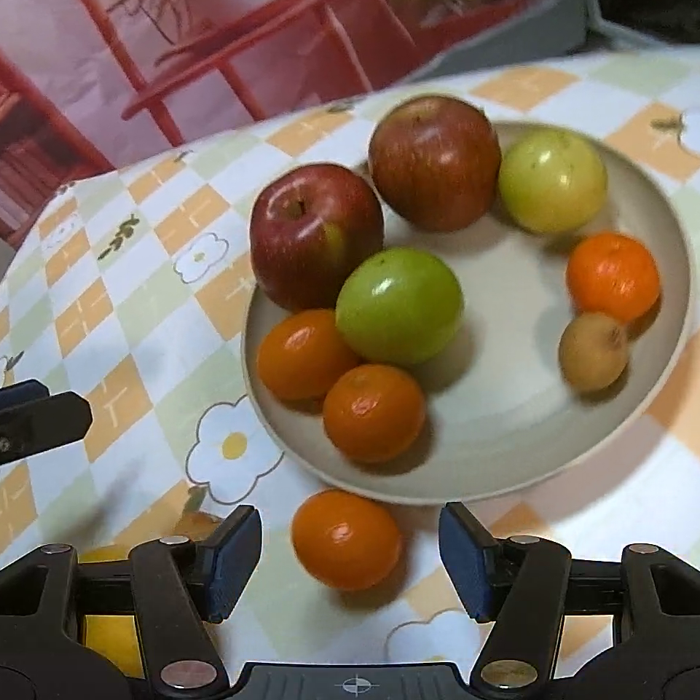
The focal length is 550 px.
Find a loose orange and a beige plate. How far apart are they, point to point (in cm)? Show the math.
Loose orange: pixel (347, 538), depth ≈ 17.5 cm
Beige plate: pixel (521, 411), depth ≈ 19.8 cm
Gap in the image plane ≈ 7.7 cm
Depth gap = 19.8 − 17.5 = 2.3 cm
Total distance = √(gap in the image plane² + depth gap²) = √(7.7² + 2.3²) = 8.0 cm
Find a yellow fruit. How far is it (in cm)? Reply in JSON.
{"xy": [106, 629], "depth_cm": 16.1}
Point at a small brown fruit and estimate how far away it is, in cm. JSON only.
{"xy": [592, 352], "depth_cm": 17.3}
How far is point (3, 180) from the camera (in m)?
0.656
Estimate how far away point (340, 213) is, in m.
0.217
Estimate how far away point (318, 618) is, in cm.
19.7
